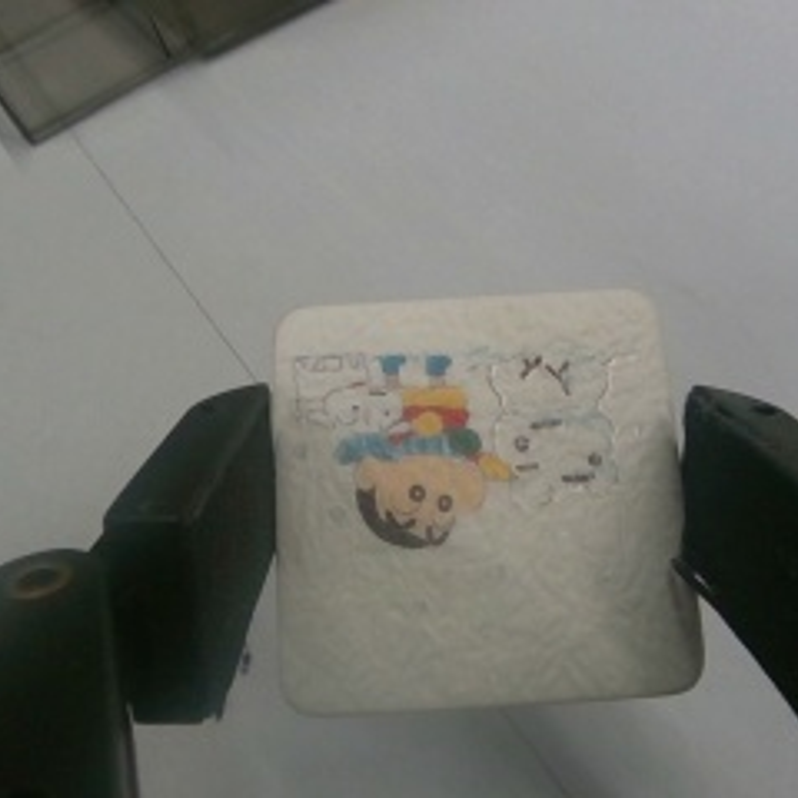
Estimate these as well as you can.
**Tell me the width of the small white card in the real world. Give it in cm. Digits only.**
5.0

